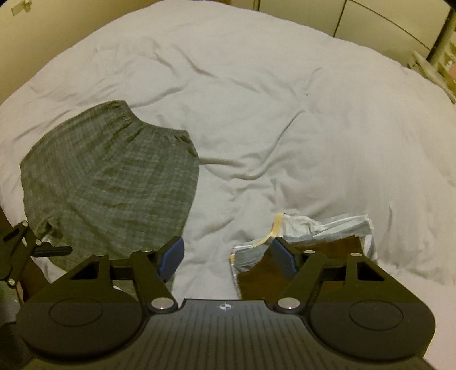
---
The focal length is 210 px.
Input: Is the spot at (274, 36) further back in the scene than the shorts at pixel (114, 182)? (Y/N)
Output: Y
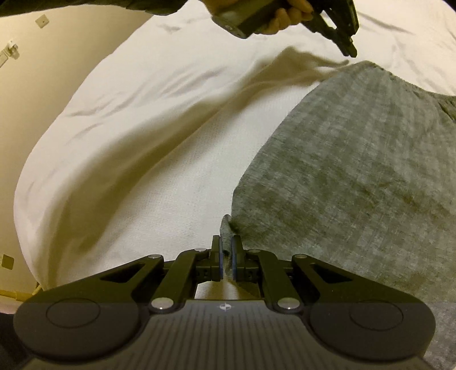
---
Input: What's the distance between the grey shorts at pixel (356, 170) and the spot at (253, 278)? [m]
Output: 0.133 m
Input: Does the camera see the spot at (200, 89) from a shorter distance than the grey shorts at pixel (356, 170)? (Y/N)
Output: N
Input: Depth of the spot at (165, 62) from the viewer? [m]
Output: 0.397 m
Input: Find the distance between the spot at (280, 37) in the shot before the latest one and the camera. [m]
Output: 0.656 m
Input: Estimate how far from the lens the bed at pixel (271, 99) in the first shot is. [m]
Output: 0.495 m
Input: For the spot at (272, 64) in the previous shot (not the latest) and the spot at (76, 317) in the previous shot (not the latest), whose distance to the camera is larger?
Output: the spot at (272, 64) in the previous shot (not the latest)
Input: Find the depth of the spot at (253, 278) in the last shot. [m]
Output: 0.086 m
